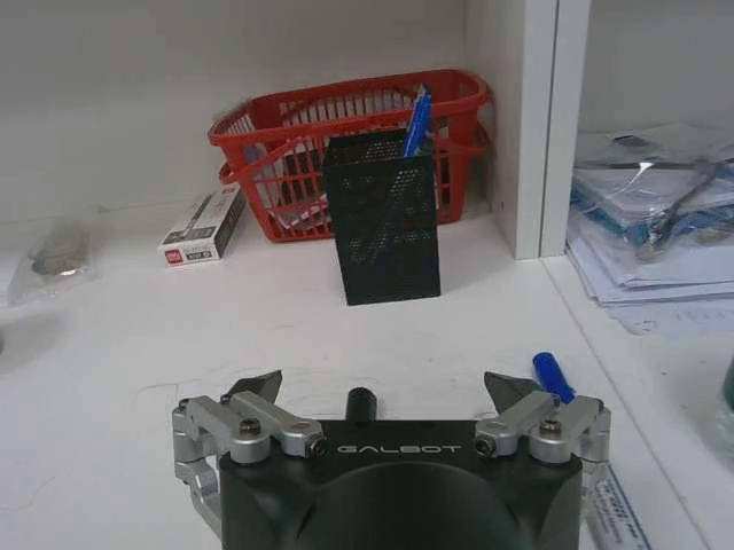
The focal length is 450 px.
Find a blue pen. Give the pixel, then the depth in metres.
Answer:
[549,372], 0.243 metres

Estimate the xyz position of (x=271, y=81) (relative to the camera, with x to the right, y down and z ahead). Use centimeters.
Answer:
(-10.4, -22.7, 51.7)

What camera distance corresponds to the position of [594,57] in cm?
49.4

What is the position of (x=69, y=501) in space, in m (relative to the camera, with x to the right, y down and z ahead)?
(-0.153, 0.117, 0.234)

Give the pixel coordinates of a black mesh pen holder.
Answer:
(385,222)

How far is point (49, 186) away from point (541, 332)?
0.637 meters

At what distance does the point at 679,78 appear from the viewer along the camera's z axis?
1.647 ft

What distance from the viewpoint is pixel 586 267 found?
0.329 m

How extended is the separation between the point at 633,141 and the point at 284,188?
35.1cm

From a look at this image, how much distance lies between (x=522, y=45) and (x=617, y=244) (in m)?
0.157

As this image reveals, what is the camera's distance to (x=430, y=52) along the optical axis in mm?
496

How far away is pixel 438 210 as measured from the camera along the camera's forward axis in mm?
419

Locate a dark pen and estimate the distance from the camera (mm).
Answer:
[361,400], 248 mm

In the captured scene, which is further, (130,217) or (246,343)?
(130,217)

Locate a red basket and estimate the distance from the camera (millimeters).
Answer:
(343, 125), 357 millimeters

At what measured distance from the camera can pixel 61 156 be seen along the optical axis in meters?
0.575

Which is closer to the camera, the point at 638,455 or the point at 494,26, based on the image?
the point at 638,455

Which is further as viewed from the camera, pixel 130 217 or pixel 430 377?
pixel 130 217

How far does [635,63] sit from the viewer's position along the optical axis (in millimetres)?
496

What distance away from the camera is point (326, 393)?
27.3cm

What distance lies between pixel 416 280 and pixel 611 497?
18.4cm

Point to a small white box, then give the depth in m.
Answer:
[207, 225], 0.460 m
